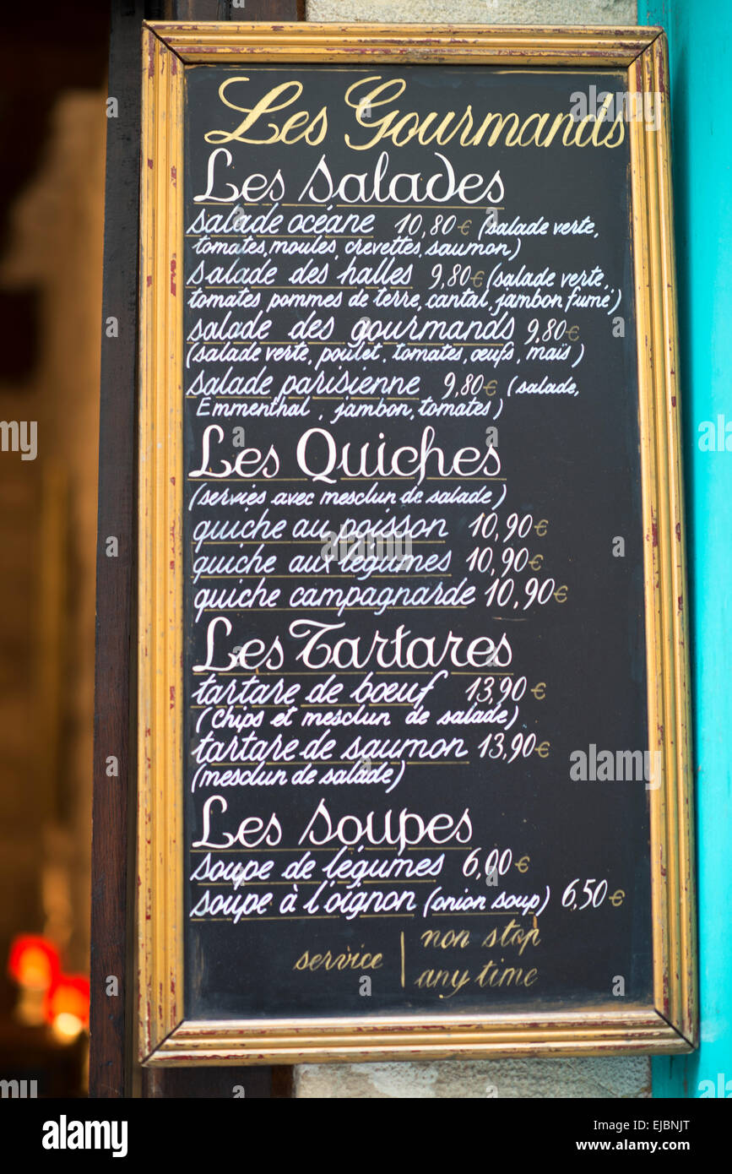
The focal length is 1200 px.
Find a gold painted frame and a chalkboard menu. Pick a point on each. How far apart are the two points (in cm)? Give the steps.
Gold painted frame: at (165, 565), depth ≈ 114.6 cm
Chalkboard menu: at (413, 553), depth ≈ 116.2 cm
Offset across the image ≈ 23.9 cm
Depth offset = 116.2 − 114.6 = 1.6 cm
Straight-line distance = √(offset across the image² + depth offset²) = √(23.9² + 1.6²) = 24.0 cm
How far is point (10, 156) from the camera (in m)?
1.371
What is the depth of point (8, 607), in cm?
135.2
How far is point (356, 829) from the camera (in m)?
1.145
